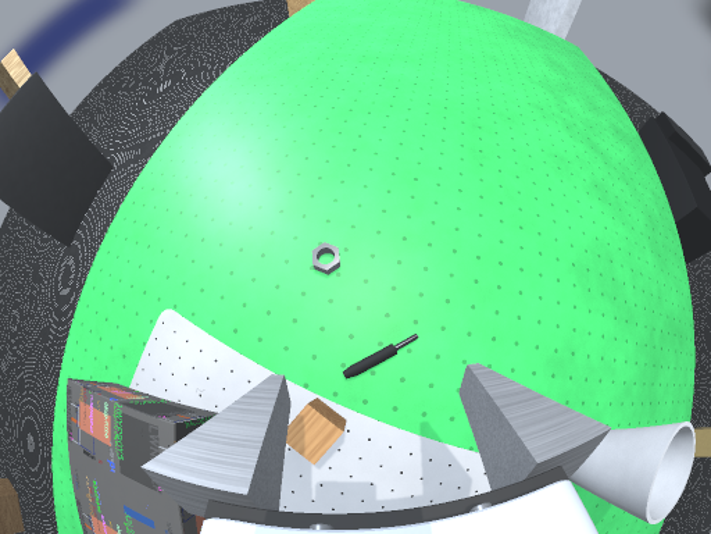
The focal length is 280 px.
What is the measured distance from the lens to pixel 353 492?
14.5 centimetres

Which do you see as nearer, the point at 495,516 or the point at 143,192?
the point at 495,516

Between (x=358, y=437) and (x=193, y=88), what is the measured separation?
2.542 metres

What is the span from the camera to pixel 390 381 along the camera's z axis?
175 mm

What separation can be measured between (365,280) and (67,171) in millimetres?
2091

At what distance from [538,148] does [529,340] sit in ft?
0.736

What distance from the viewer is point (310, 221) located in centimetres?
22.0

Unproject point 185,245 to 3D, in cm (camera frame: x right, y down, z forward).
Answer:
(-15.0, -1.9, 21.4)

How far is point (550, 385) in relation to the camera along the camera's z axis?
0.168 m

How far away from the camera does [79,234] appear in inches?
47.08

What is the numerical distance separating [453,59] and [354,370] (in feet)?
1.463

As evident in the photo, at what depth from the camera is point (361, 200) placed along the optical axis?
0.744ft

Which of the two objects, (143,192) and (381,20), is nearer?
(143,192)

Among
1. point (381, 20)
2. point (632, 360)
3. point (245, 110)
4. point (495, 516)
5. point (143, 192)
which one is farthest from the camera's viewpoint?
point (381, 20)

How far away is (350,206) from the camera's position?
225 millimetres

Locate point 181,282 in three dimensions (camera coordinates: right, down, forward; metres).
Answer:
(-0.146, 0.013, 0.202)

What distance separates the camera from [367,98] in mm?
281
